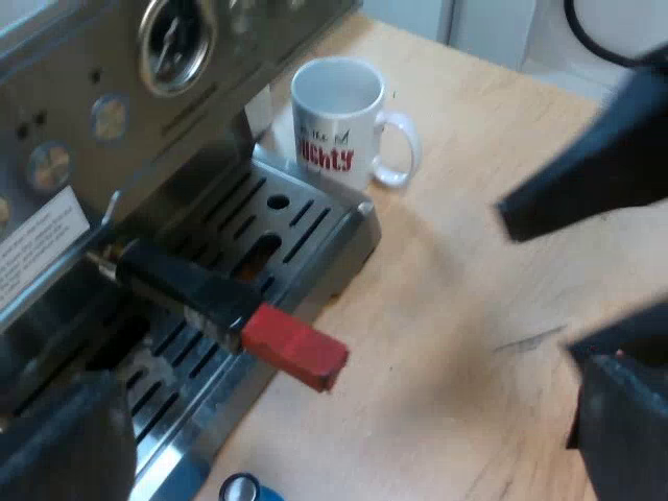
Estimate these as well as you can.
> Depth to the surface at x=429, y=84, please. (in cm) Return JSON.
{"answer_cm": 69.7}
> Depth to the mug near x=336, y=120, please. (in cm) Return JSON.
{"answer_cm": 52.2}
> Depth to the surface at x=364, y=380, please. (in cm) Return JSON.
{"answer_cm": 48.1}
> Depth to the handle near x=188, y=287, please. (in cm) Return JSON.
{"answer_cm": 29.3}
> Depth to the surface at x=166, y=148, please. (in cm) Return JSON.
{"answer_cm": 28.6}
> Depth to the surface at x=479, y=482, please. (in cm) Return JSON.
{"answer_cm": 43.6}
